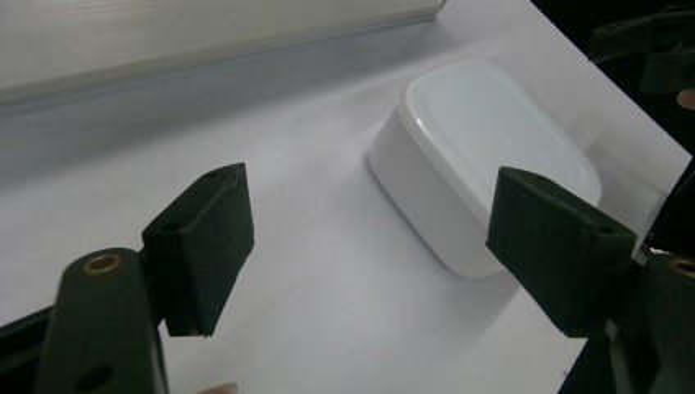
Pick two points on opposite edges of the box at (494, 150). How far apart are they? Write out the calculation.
True size ≈ 12.0 cm
Endpoints: (408, 221), (544, 110)
Apparent size = √((544 - 408)² + (221 - 110)²) = 176 px
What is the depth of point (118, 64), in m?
0.193
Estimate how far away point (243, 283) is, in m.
0.178
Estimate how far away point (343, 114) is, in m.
0.261
